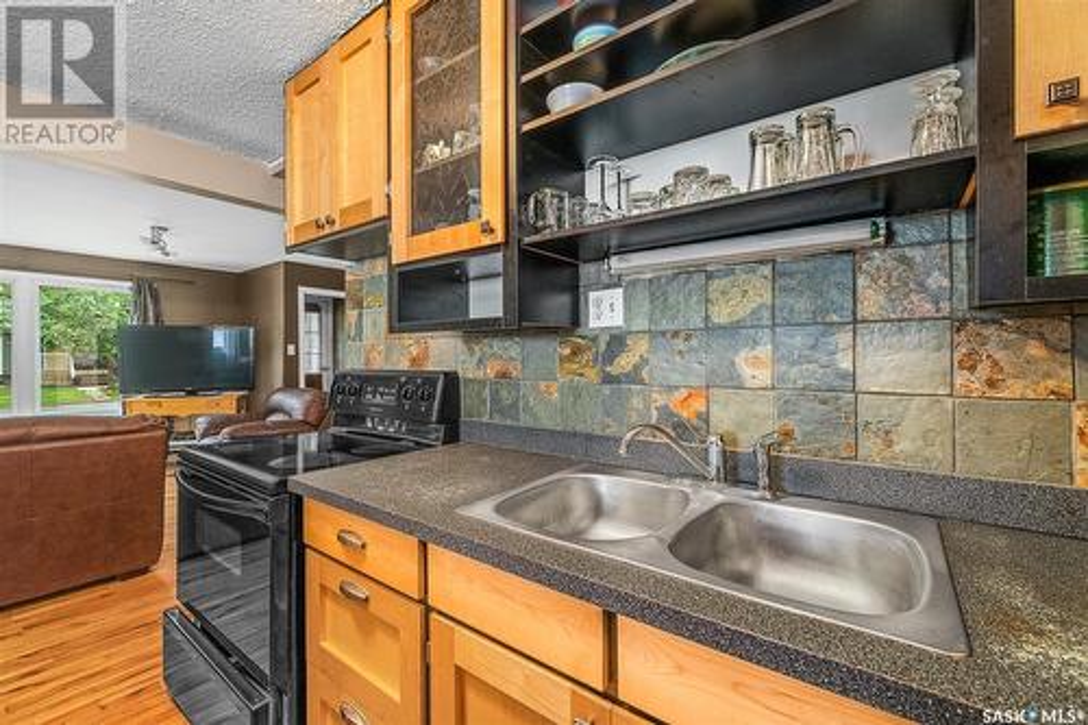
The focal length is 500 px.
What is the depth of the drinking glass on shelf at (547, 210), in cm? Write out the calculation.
Opposite edges: (523, 209), (570, 209)
Real span ~ 12.2 cm
Span in pixels = 570 - 523 = 47 px
Depth = focal length * real span / span in pixels = 500 * 12.2 / 47 = 129.8 cm
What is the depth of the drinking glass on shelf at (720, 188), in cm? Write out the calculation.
Opposite edges: (701, 198), (740, 191)
Real span ~ 8.5 cm
Span in pixels = sqrt((740 - 701)**2 + (198 - 191)**2) = 40 px
Depth = focal length * real span / span in pixels = 500 * 8.5 / 40 = 106.2 cm
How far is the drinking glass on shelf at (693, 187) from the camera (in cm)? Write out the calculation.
Opposite edges: (690, 165), (690, 203)
Real span ~ 8.5 cm
Span in pixels = 203 - 165 = 38 px
Depth = focal length * real span / span in pixels = 500 * 8.5 / 38 = 111.8 cm
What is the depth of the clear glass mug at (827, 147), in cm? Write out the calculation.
Opposite edges: (827, 106), (827, 175)
Real span ~ 13.4 cm
Span in pixels = 175 - 106 = 69 px
Depth = focal length * real span / span in pixels = 500 * 13.4 / 69 = 97.1 cm
